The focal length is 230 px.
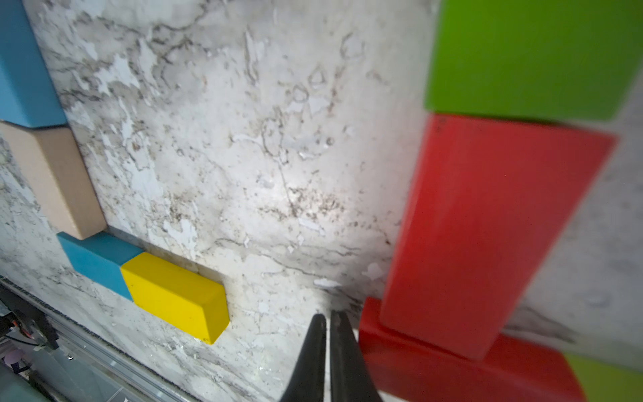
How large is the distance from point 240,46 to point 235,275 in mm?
94

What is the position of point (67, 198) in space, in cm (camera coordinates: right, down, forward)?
(-13.9, -0.1, 12.2)

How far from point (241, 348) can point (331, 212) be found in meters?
0.119

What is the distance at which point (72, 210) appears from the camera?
125 mm

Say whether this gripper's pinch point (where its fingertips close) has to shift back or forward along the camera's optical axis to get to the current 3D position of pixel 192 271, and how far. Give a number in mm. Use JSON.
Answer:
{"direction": "forward", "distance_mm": 34}

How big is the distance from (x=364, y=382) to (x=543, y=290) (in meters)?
0.057

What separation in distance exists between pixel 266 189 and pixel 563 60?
3.16 inches

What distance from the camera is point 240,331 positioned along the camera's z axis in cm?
13.6

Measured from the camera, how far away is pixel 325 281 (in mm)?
94

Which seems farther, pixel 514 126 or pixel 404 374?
pixel 404 374

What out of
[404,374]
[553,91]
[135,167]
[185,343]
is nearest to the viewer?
[553,91]

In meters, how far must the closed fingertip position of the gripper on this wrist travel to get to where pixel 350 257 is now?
0.034

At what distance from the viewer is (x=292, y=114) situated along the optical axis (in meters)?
0.071

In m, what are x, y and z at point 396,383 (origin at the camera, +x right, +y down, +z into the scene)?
(0.025, 0.059, 0.078)

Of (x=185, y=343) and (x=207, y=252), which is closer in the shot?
(x=207, y=252)

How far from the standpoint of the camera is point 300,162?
7.7 cm

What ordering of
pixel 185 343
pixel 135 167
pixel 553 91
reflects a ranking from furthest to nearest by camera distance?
pixel 185 343, pixel 135 167, pixel 553 91

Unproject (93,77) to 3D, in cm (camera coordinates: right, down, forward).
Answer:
(-9.9, -4.9, 9.6)

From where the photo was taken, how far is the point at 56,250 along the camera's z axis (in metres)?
0.196

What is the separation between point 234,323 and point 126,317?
0.142 metres

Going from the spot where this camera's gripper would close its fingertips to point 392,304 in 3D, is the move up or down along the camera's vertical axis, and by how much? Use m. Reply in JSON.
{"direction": "up", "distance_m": 0.022}

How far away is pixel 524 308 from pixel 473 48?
72 millimetres

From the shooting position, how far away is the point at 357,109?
64mm

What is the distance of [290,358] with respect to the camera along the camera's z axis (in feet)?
0.419

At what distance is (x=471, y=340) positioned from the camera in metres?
0.062

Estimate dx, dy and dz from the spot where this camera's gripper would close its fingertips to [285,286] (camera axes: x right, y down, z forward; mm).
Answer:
(-18, -13, 10)

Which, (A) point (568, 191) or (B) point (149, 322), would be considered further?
(B) point (149, 322)
